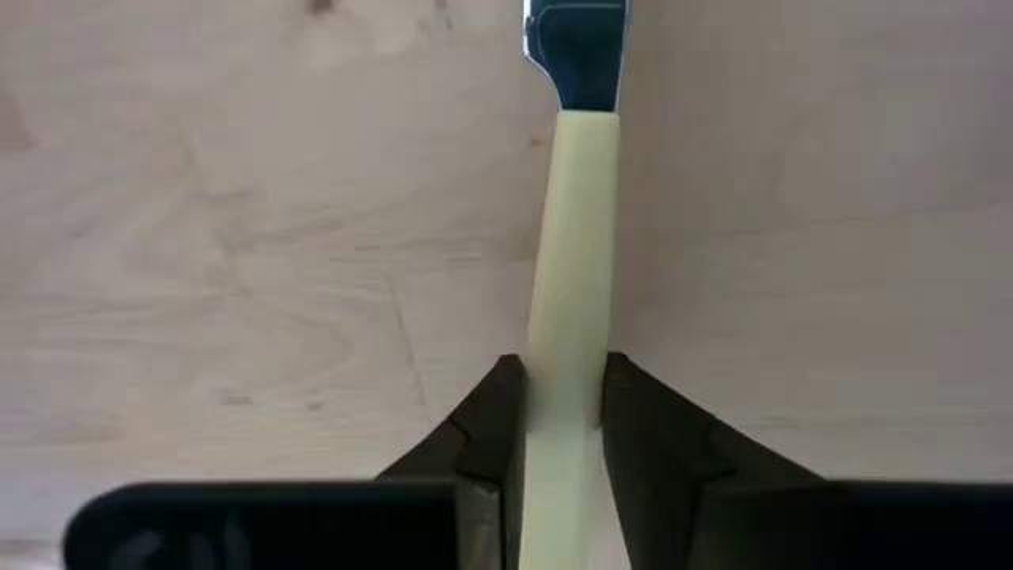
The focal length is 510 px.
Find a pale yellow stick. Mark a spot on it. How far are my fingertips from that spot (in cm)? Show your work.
Where the fingertips would meet: at (558, 373), depth ≈ 10.9 cm
Pale yellow stick: at (567, 326), depth ≈ 9.5 cm
Ahead = object depth − fingertip depth = 9.5 − 10.9 = -1.4 cm
Right of the fingertips ≈ 0.0 cm
Down from the fingertips ≈ -1.1 cm
Straight-line distance = √(ahead² + right² + down²) = √((-1.4)² + 0.0² + (-1.1)²) = 1.8 cm
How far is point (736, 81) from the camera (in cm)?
8.6
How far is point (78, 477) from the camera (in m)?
0.192
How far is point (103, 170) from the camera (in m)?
0.130
